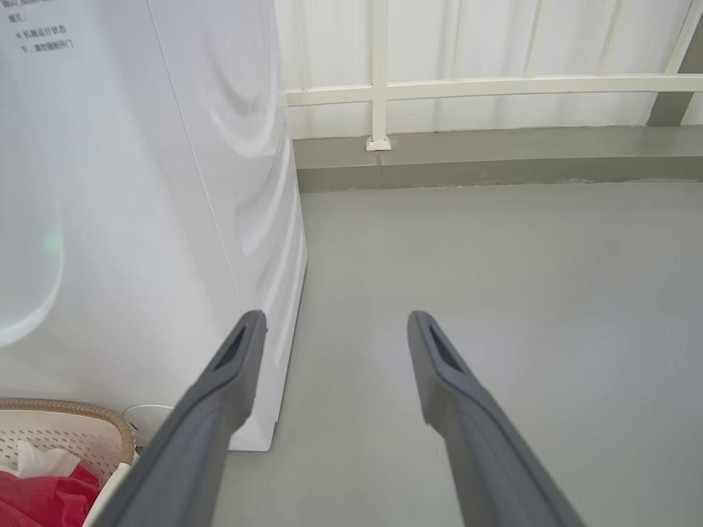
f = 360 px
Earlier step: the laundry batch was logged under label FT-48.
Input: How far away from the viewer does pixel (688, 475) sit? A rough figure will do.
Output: 426 mm.
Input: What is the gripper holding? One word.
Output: Nothing
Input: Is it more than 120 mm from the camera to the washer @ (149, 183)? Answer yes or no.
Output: Yes.
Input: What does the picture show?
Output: An open grey gripper over a grey floor, beside a white appliance and a basket of fabric, with a white railing behind.
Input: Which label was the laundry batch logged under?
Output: Label FT-48
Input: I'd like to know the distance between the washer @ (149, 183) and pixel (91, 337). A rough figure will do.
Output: 181 mm.
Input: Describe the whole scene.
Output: A white appliance that looks like a washing machine stands on the left of a smooth grey floor, with a basket holding red and white fabric in front of it. A white railing runs along a low grey ledge at the back. Two grey gripper fingers reach in from the bottom of the view.
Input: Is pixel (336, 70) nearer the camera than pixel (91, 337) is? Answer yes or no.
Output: No.
